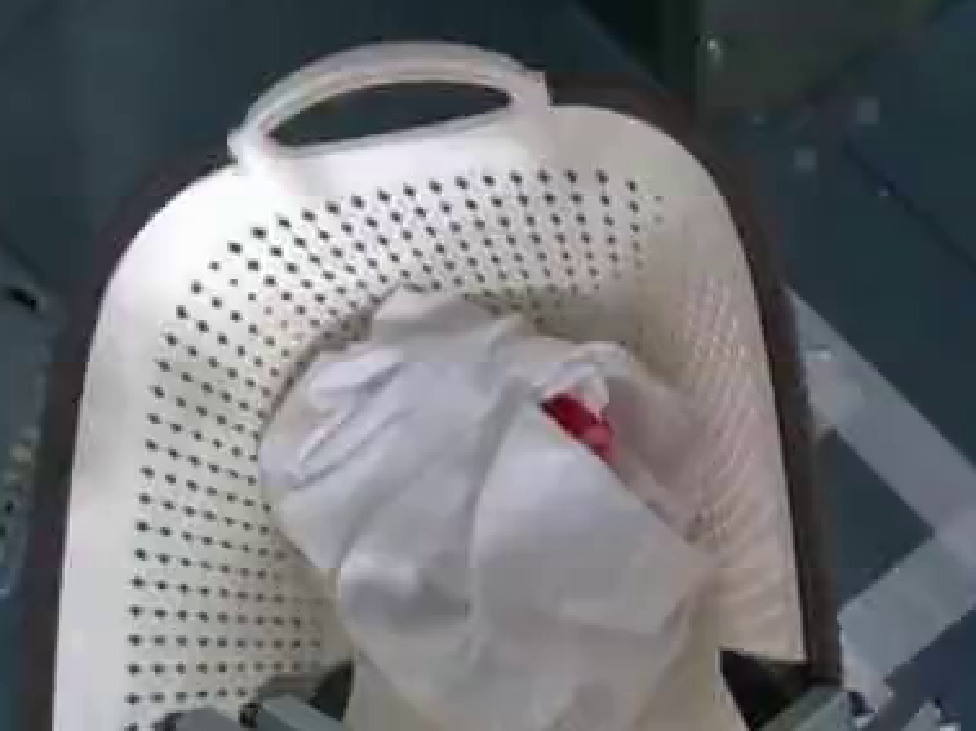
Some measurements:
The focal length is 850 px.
<question>depth from camera for the cream perforated plastic laundry basket at pixel (538,205)
Give it in cm. Just the number.</question>
<answer>39.3</answer>
<question>Could a parallel gripper set to 51cm close around the white cloth at pixel (509,561)?</question>
<answer>yes</answer>
<question>how far away is the white cloth at pixel (509,561) from the camera in this shot
Give it in cm. Just the number.</question>
<answer>42.4</answer>
